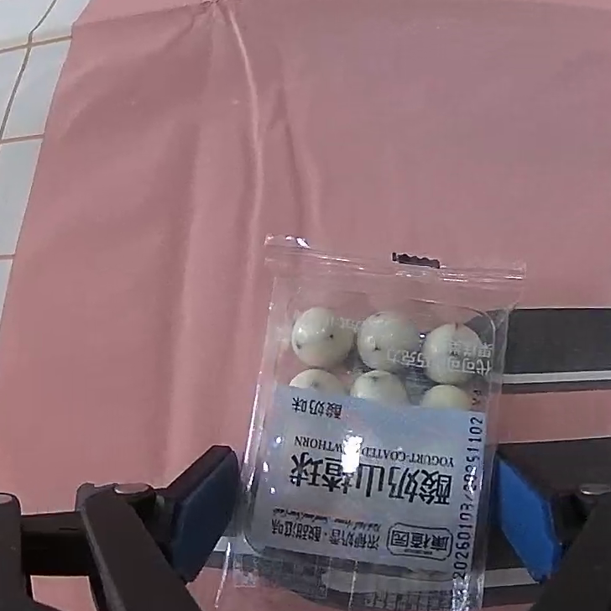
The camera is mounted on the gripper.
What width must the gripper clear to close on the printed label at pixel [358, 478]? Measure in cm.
Approx. 3.7 cm.
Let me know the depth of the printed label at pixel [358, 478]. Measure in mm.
Approx. 140 mm.
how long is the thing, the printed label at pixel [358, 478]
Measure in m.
Approx. 0.052 m.
